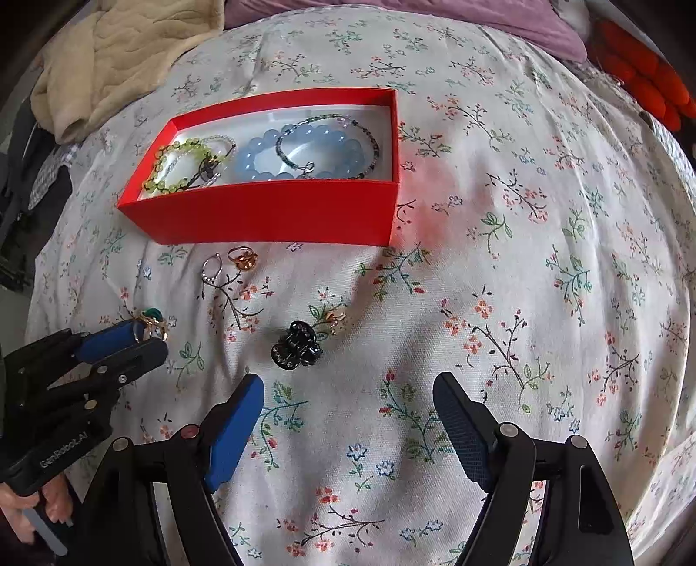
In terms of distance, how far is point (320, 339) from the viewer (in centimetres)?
14.5

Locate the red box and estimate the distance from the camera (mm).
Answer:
[270,213], 134 mm

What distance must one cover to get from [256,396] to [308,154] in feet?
0.434

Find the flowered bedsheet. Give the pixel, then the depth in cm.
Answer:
[500,261], 14.1 cm

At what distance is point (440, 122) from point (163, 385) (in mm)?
293

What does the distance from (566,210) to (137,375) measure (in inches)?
12.48

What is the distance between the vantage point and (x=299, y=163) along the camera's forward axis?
13.7 cm

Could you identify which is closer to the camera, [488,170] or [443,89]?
[488,170]

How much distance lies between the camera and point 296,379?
14.1 centimetres

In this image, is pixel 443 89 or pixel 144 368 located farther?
pixel 443 89

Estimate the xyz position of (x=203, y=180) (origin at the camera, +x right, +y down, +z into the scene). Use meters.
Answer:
(-0.094, -0.081, 0.141)

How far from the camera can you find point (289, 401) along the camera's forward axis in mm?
138

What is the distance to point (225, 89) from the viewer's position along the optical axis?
0.745 ft

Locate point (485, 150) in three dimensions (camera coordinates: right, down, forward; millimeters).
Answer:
(111, -126, 171)

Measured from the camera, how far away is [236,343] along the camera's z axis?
147 mm

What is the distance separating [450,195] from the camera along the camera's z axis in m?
0.162

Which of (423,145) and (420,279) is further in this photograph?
(423,145)

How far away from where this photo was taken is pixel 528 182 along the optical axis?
0.529 feet

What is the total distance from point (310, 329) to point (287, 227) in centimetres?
6.0
